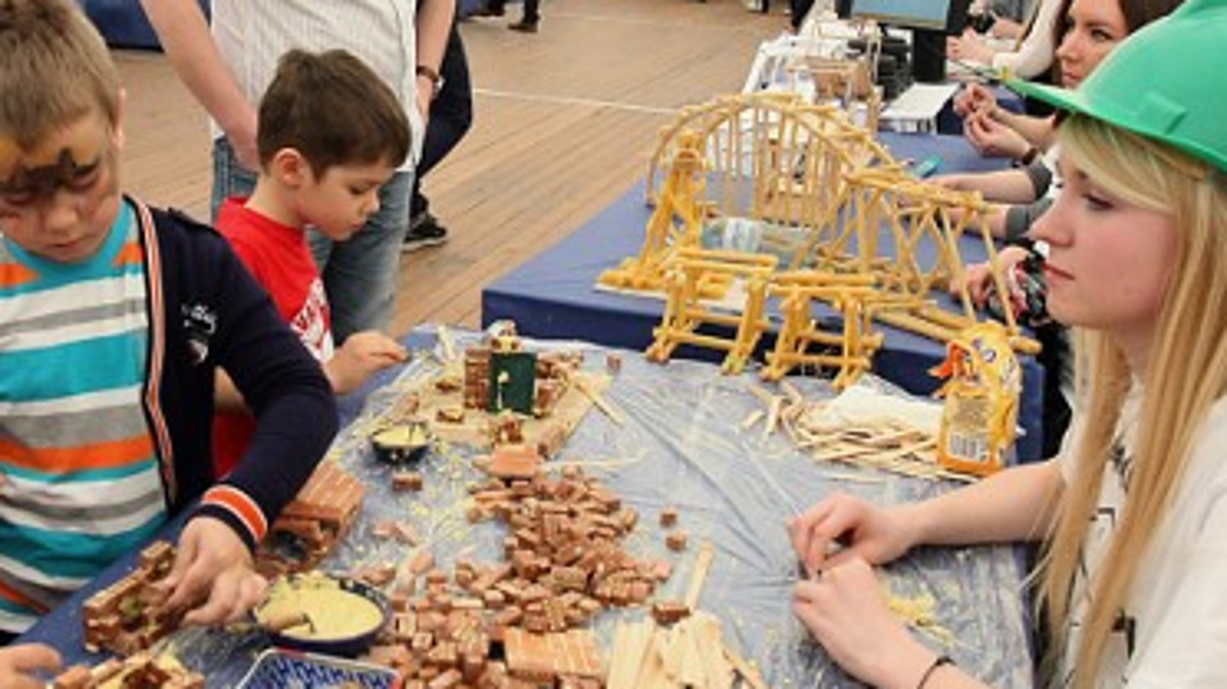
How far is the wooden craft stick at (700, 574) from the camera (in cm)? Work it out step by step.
Endpoints: (709, 543), (689, 611)
Physical size ≈ 10.1 cm
Apparent size = sqrt((709 - 689)^2 + (611 - 543)^2) = 71 px
Focal length ≈ 1350 px
Distance from the camera = focal length * physical size / apparent size = 1350 * 10.1 / 71 = 192.0 cm
